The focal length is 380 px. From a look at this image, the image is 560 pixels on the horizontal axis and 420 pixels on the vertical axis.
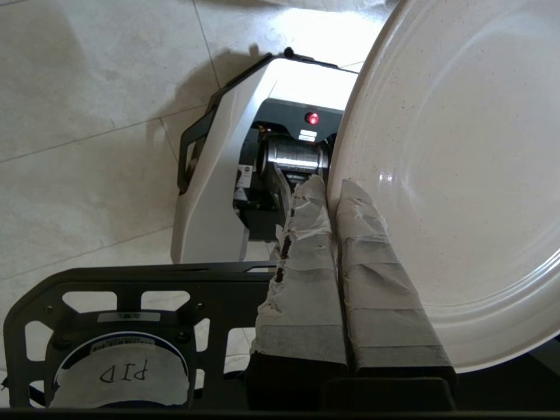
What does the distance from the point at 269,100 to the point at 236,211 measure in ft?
0.964

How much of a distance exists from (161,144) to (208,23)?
0.347 metres

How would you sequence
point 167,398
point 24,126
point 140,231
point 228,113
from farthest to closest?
point 140,231 → point 24,126 → point 228,113 → point 167,398

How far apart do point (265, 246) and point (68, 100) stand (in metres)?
0.670

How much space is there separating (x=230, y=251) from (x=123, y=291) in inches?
29.44

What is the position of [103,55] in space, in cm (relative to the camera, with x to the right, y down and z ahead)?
(-43.8, -38.4, 96.6)

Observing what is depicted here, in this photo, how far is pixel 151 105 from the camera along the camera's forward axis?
3.409ft

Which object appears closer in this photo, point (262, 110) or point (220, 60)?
point (262, 110)

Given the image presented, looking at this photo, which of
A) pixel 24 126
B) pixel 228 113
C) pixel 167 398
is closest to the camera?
pixel 167 398

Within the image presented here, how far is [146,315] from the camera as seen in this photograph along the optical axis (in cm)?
26.8

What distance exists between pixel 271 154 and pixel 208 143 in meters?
0.157

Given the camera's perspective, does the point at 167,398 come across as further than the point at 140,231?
No

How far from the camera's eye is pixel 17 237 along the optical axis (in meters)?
1.124

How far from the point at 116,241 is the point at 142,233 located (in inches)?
3.18

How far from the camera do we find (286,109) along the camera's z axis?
2.884 feet

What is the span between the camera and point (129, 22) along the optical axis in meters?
0.946

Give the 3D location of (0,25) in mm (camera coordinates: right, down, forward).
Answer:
(-639, -423, 900)

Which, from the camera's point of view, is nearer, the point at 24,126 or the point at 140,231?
the point at 24,126

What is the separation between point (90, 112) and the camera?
101.8 centimetres

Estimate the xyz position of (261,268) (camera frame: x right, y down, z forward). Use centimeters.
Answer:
(-1.5, 4.7, 30.7)

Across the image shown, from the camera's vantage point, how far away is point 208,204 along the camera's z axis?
36.94 inches

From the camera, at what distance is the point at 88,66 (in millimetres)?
970

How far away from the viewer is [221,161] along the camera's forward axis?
0.899 metres
